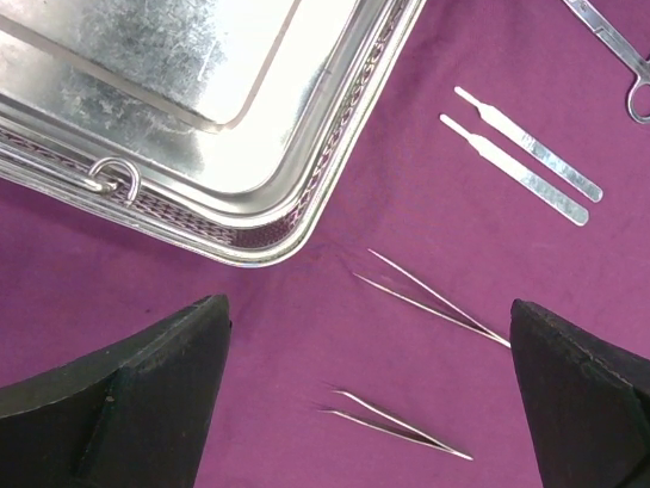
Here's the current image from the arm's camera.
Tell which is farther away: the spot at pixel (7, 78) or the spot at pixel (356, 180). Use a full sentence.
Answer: Ranking the spot at pixel (7, 78) and the spot at pixel (356, 180) by depth, the farther comes out as the spot at pixel (356, 180).
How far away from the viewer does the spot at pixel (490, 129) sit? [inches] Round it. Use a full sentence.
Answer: The scene depth at the spot at pixel (490, 129) is 11 in.
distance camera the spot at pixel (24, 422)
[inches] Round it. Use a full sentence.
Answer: The spot at pixel (24, 422) appears at a camera distance of 3 in.
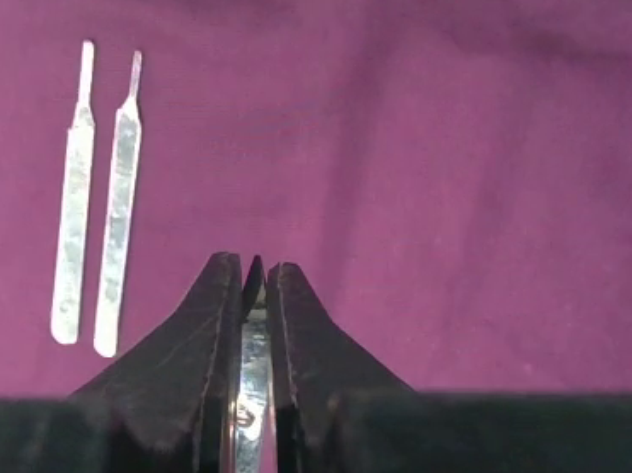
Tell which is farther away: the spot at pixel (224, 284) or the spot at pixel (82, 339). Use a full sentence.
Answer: Ranking the spot at pixel (224, 284) and the spot at pixel (82, 339) by depth, the farther comes out as the spot at pixel (82, 339).
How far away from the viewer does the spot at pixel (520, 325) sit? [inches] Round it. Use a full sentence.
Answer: The scene depth at the spot at pixel (520, 325) is 10 in.
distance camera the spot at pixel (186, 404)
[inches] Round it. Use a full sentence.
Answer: The spot at pixel (186, 404) appears at a camera distance of 3 in.
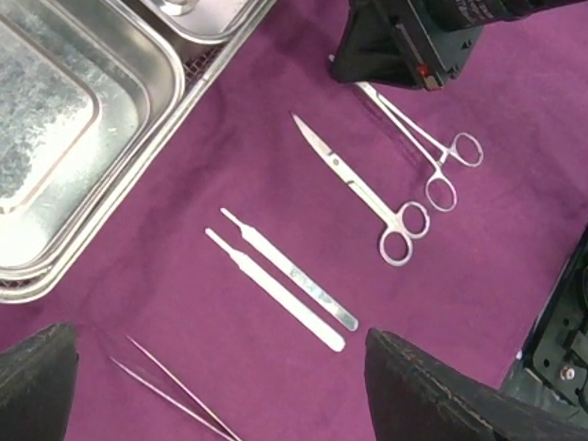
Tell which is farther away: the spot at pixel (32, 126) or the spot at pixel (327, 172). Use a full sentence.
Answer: Ranking the spot at pixel (32, 126) and the spot at pixel (327, 172) by depth, the farther comes out as the spot at pixel (327, 172).
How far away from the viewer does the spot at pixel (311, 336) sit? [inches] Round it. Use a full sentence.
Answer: The scene depth at the spot at pixel (311, 336) is 16 in.
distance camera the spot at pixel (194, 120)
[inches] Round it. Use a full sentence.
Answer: The spot at pixel (194, 120) appears at a camera distance of 15 in.
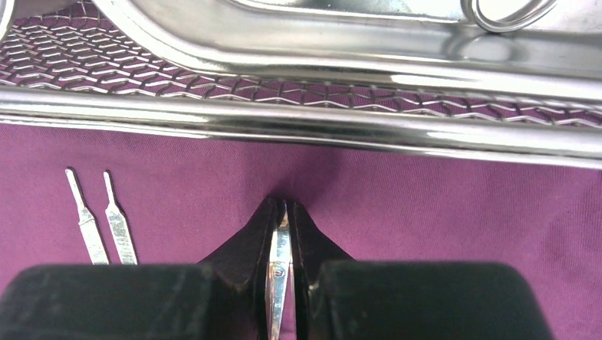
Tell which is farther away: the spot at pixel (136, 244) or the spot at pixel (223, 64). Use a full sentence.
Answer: Ranking the spot at pixel (136, 244) and the spot at pixel (223, 64) by depth, the farther comes out as the spot at pixel (136, 244).
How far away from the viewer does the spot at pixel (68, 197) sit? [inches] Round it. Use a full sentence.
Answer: The scene depth at the spot at pixel (68, 197) is 6 in.
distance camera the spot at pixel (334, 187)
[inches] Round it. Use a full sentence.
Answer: The spot at pixel (334, 187) appears at a camera distance of 6 in.
